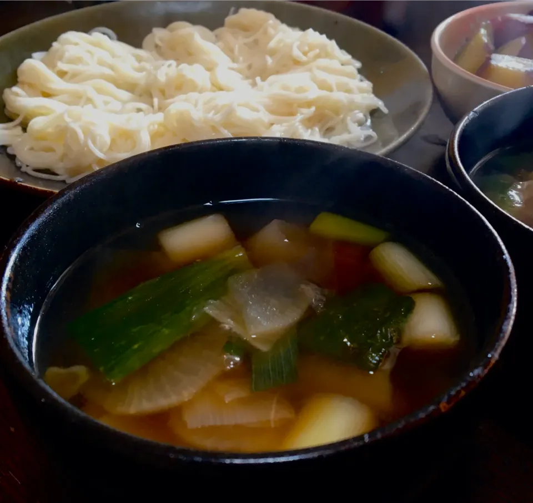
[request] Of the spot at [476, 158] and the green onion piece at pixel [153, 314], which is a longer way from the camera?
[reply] spot at [476, 158]
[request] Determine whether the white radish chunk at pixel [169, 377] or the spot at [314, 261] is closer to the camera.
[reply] white radish chunk at pixel [169, 377]
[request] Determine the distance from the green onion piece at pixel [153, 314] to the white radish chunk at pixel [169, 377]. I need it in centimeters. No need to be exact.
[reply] 2
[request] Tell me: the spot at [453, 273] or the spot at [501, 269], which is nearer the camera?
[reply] spot at [501, 269]
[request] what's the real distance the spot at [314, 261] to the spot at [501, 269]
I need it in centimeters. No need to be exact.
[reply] 7
